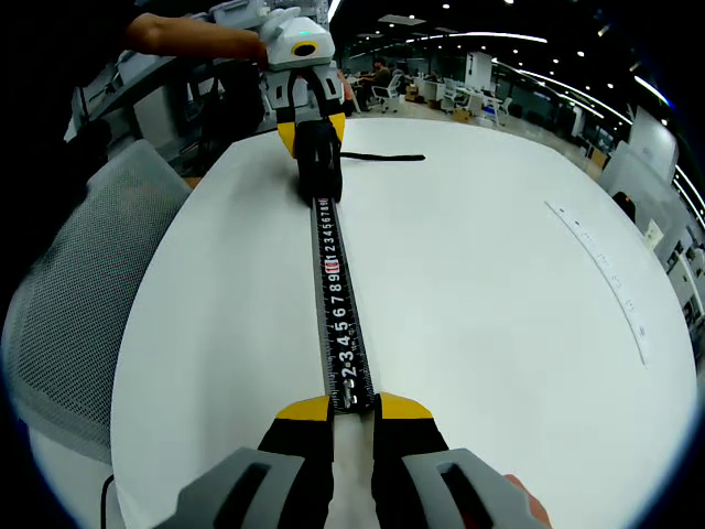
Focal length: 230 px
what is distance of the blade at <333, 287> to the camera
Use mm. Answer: Around 165 mm.
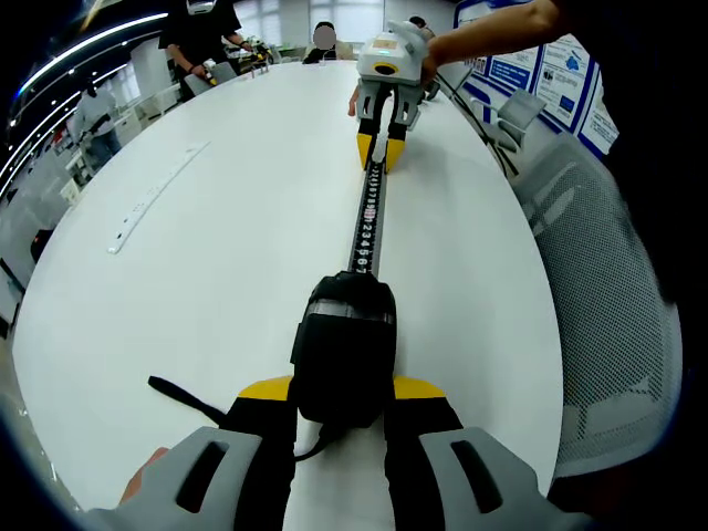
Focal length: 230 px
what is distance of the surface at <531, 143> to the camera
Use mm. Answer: Around 1203 mm.
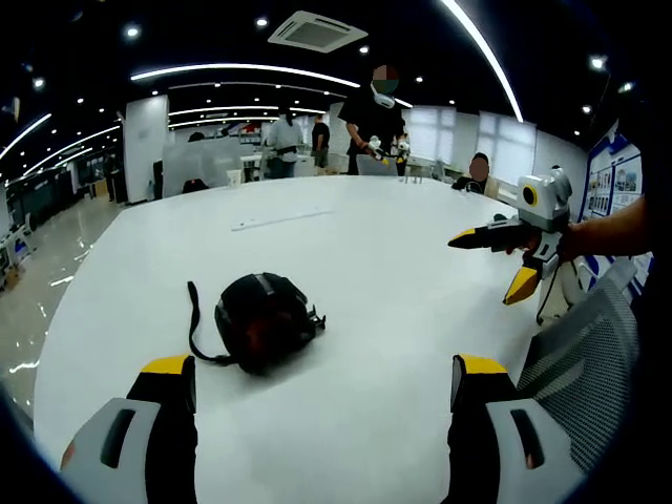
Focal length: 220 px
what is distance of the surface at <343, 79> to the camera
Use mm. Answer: Around 3755 mm.
